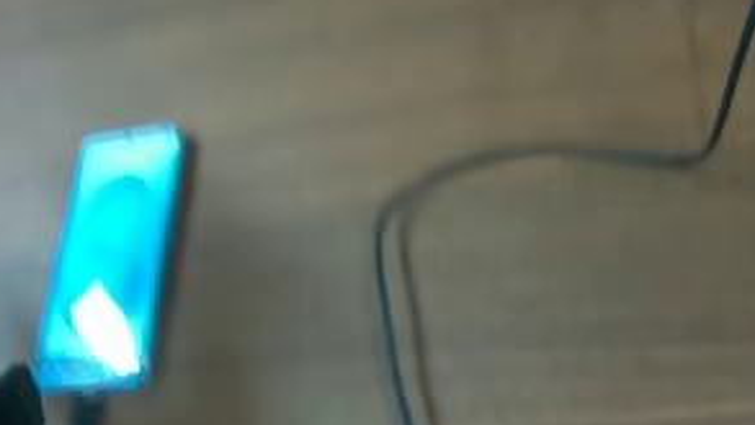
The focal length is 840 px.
The length of the phone located at (101, 320) is what? A rough figure will do.
149mm.

